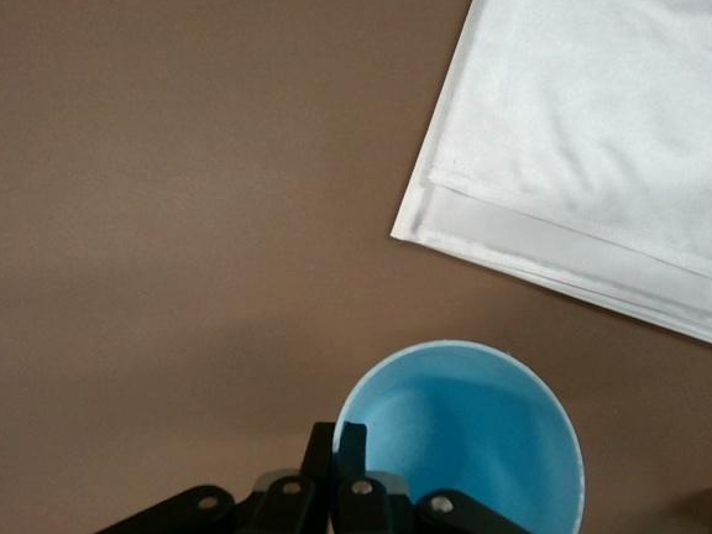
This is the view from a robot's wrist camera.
1. Is the cup at (470, 440) located more distant from the camera compared to the spot at (554, 354)?
[A] No
[B] Yes
A
2. How far away from the viewer does the spot at (658, 325) sit?
[A] 51 cm
[B] 31 cm
B
3. the depth at the spot at (240, 61)?
[A] 67 cm
[B] 31 cm
B
4. Determine the distance from the cup at (470, 440) to the spot at (554, 354).
[A] 5 cm
[B] 14 cm
[C] 3 cm
[D] 8 cm
B
5. I'd like the distance from the camera to the spot at (501, 139).
[A] 30 cm
[B] 21 cm
[C] 15 cm
[D] 43 cm
A
6. Estimate depth: the spot at (382, 284).
[A] 60 cm
[B] 32 cm
B
